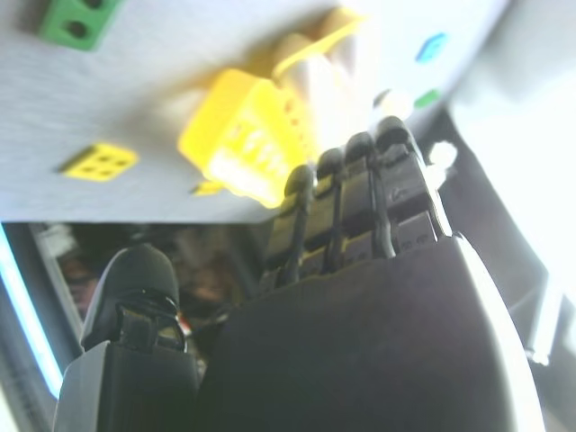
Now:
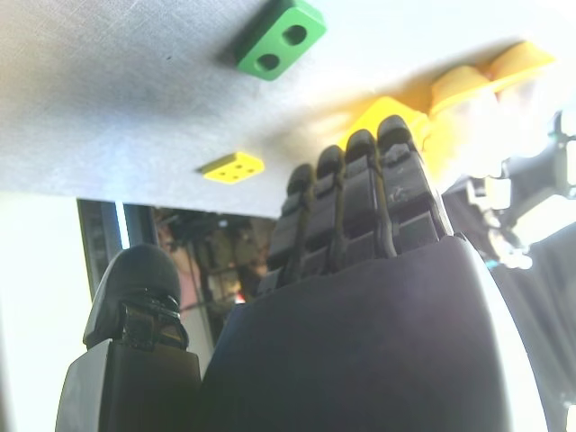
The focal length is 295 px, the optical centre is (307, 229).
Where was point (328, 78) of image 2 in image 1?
[159, 49]
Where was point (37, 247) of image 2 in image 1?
out of view
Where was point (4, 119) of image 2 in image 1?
out of view
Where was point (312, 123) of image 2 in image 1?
[168, 103]
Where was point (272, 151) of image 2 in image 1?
[137, 139]
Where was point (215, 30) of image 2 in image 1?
out of view
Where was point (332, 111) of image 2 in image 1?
[182, 87]
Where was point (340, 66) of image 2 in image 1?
[165, 35]
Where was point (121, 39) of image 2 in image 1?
out of view
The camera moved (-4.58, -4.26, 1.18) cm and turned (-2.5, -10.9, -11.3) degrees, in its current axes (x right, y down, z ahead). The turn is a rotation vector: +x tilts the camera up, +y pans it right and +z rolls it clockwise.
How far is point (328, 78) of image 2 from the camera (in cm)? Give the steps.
Same point in image 1: (159, 49)
Lens distortion: small
With the camera's turn undone = (159, 49) rotated by (2.5, 10.9, 11.3) degrees = (257, 23)
Parallax in x = 257 − 328 = -71 px
Pixels from centre = 257 − 307 = -50 px
Depth = (focal length × move right − pixels from centre × move ahead) / parallax = (295 × (-4.58) − (-50) × 1.18) / (-71) = (-1351.1 − (-59)) / (-71) = -1292.1 / (-71) = 18.2 cm
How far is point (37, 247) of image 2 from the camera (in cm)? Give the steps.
Same point in image 1: out of view, so can't triangulate
Estimated depth ≈ 35.5 cm
